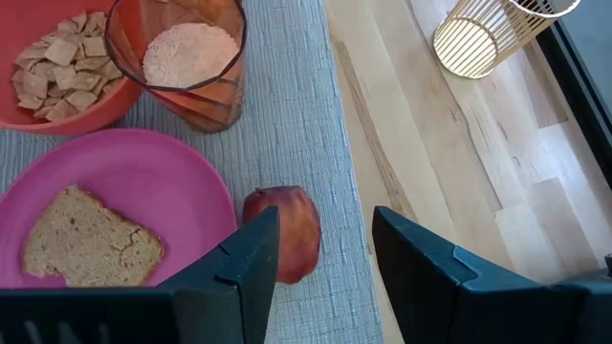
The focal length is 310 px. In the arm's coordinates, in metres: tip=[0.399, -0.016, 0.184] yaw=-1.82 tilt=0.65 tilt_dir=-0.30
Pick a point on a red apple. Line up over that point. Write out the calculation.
Red apple: at (288, 229)
Going straight down, the gripper lands at: (312, 246)
Gap right in the picture ~ -0.018 m
Gap up in the picture ~ 0.011 m
Picture right, in the arm's axes = (cos(yaw), sin(yaw)) = (cos(-1.82), sin(-1.82)) = (-0.247, -0.969)
Picture up, in the arm's axes = (-sin(yaw), cos(yaw)) = (0.969, -0.247)
Move = gap right * picture right + gap up * picture up = -0.018 * (-0.247, -0.969) + 0.011 * (0.969, -0.247) = (0.015, 0.015) m
Goal = tip + move = (0.399, -0.016) + (0.015, 0.015) = (0.414, -0.001) m
Distance to move = sqrt(0.015**2 + 0.015**2) = 0.021 m
Lined up to begin with (within 0.02 m)? 0.021 >= 0.02, so no
